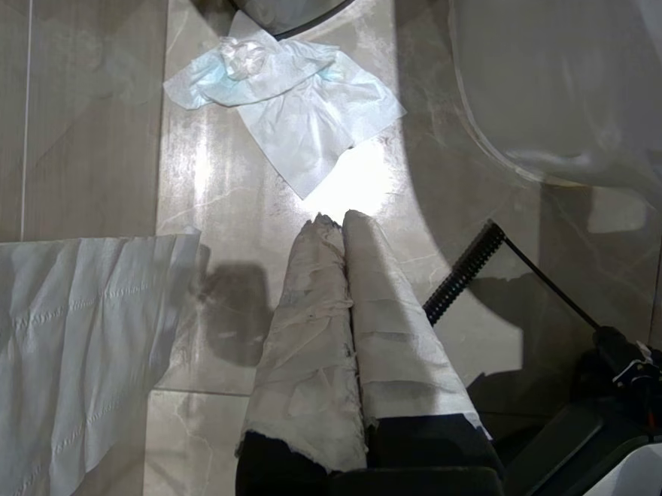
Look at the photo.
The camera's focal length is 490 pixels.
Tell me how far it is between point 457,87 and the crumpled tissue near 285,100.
20.6 cm
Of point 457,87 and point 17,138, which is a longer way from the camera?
point 457,87
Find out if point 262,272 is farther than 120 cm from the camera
no
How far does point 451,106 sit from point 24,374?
55.5 cm
